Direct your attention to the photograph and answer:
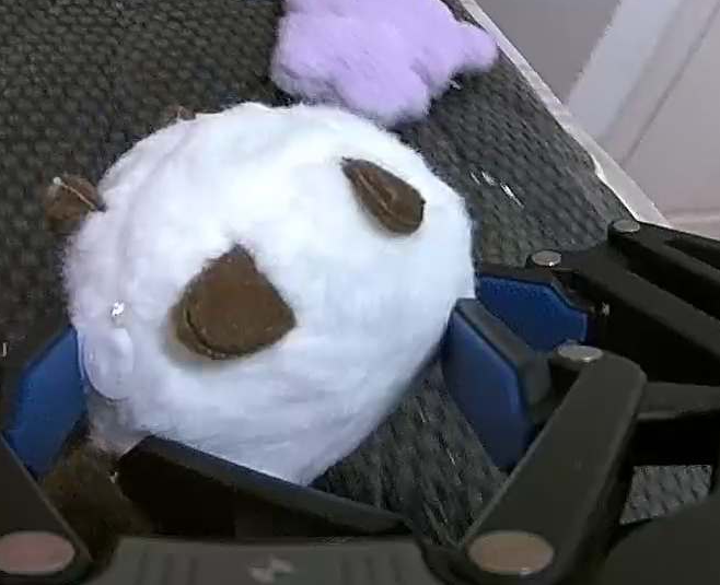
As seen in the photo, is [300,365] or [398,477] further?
[398,477]

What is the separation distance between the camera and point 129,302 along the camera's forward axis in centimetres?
13.2

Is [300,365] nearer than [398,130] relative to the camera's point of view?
Yes

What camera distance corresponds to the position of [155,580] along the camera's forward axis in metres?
0.059

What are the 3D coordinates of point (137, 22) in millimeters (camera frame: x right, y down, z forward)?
(-91, -110, 313)

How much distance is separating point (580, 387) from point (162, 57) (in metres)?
0.247

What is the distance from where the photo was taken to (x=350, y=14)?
0.300m

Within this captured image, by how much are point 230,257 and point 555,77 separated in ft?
2.686

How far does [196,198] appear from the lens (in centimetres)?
13.6

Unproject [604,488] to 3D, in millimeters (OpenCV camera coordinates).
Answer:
(24, 20, 78)

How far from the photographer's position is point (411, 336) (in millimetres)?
143

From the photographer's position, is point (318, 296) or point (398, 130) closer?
point (318, 296)

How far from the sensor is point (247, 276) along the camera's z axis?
0.131 meters

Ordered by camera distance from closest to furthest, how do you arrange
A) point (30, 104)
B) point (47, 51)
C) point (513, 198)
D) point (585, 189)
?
point (30, 104)
point (47, 51)
point (513, 198)
point (585, 189)

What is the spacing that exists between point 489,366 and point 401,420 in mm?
106

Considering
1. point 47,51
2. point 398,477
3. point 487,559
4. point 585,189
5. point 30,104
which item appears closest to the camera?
point 487,559

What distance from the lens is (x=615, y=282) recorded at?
173 mm

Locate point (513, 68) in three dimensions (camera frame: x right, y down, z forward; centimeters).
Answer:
(7.6, -10.6, 38.0)

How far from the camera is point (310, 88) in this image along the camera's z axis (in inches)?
11.06

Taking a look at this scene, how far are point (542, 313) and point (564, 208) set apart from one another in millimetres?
156

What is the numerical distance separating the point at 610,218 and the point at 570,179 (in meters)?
0.025

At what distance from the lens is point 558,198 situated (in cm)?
32.7

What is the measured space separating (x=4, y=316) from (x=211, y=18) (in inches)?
6.88
